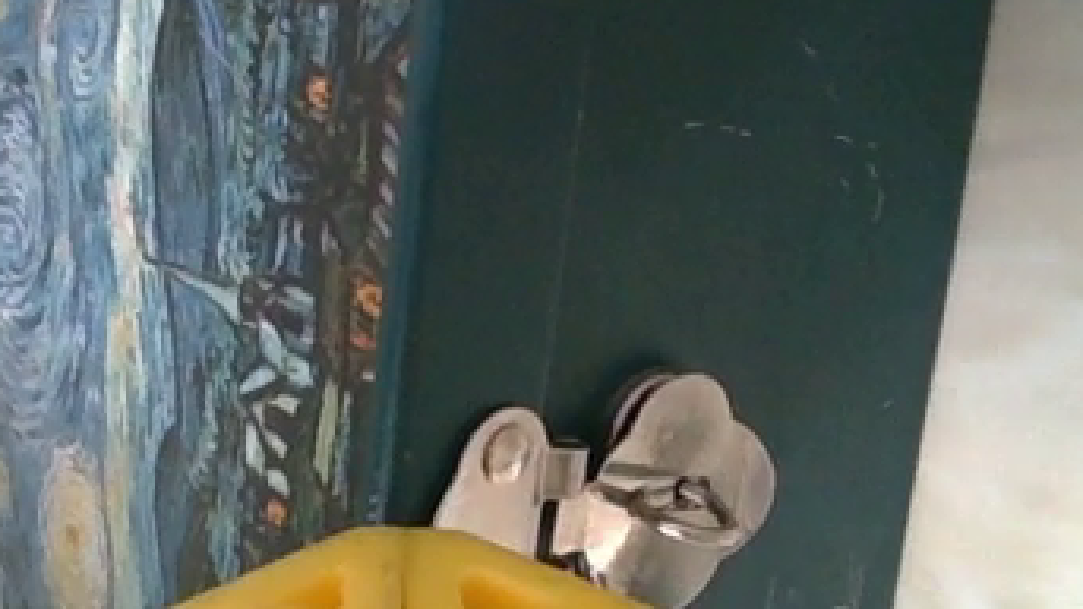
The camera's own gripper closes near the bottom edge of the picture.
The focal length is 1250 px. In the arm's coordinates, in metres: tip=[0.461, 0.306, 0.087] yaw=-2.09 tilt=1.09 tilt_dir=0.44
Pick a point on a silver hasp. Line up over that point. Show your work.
Silver hasp: at (629, 490)
Where the gripper would land: (678, 540)
Gap right in the image ≈ -0.002 m
Gap up in the image ≈ 0.004 m
Image right, in the arm's axes = (cos(yaw), sin(yaw)) = (cos(-2.09), sin(-2.09)) = (-0.496, -0.868)
Image up, in the arm's axes = (-sin(yaw), cos(yaw)) = (0.868, -0.496)
Move = gap right × image right + gap up × image up = -0.002 × (-0.496, -0.868) + 0.004 × (0.868, -0.496) = (0.004, 0.000) m
Goal = tip + move = (0.461, 0.306) + (0.004, 0.000) = (0.465, 0.306) m
Length of the move = √(0.004² + 0.000²) = 0.004 m
Lined up already (within 0.02 m)? 0.004 < 0.02, so yes
